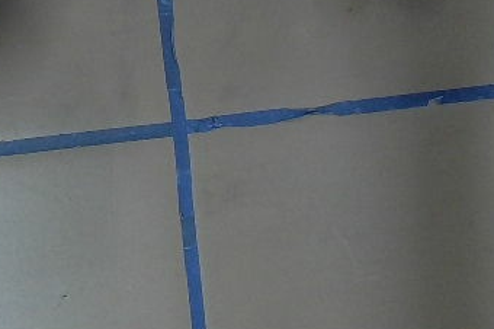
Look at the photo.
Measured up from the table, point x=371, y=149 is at 0.0 cm.
